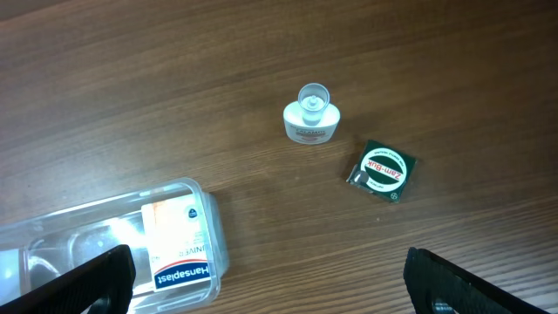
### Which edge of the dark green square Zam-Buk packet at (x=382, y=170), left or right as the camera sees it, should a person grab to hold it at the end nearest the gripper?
Left

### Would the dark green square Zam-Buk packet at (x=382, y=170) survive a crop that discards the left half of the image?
Yes

